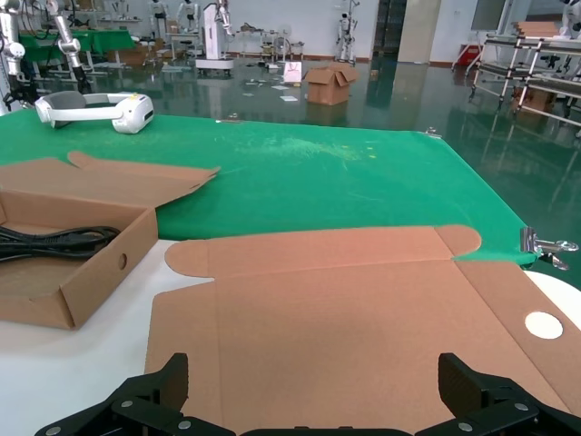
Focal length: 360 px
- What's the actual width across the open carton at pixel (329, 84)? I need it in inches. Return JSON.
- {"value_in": 19.4}
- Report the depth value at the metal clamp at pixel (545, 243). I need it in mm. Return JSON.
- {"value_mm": 502}
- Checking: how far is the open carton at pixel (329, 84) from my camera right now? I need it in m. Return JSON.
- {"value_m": 3.598}
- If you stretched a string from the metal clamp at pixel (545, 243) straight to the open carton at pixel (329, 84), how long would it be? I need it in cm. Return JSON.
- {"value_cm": 340.2}
